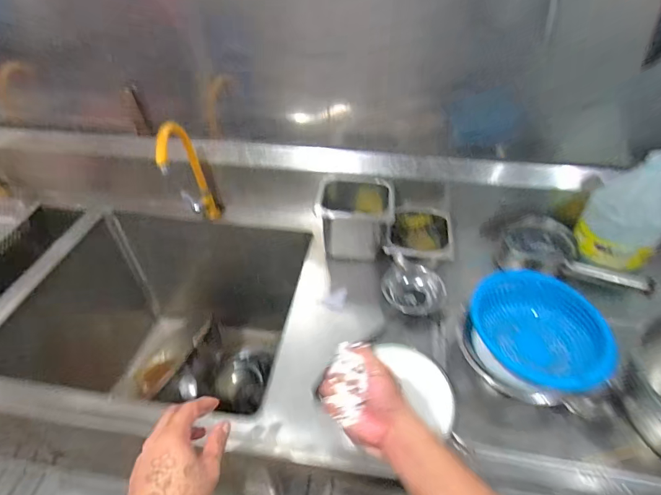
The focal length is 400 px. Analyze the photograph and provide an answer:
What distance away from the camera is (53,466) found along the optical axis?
1335 mm

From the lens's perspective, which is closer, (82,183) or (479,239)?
(479,239)

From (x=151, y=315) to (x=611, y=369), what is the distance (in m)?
1.29

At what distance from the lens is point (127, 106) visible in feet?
3.32

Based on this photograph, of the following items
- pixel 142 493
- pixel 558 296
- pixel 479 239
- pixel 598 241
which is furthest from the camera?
pixel 479 239

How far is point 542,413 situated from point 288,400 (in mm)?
453

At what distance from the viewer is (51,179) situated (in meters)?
1.16

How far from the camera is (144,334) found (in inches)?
52.93

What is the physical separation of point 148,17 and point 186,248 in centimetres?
73.9

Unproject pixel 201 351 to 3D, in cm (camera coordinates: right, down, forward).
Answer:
(-32.7, 26.2, 100.6)

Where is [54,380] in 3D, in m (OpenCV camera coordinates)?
(-0.753, 0.365, 1.087)

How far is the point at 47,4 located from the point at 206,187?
1.979ft

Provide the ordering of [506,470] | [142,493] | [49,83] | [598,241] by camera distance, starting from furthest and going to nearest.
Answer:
1. [49,83]
2. [598,241]
3. [506,470]
4. [142,493]

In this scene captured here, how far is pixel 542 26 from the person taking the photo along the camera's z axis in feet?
2.35

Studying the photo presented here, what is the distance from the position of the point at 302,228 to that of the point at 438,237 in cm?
39.9

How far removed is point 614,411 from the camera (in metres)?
0.68

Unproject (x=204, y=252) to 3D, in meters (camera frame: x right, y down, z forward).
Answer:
(-0.456, 0.019, 1.444)

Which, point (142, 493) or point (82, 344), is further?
point (82, 344)

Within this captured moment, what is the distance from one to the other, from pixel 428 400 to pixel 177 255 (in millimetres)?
1041

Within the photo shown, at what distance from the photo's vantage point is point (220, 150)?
1.01 metres

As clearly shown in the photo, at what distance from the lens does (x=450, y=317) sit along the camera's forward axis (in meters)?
0.79

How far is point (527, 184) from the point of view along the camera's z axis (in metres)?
1.22

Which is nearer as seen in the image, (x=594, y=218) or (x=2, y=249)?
(x=594, y=218)
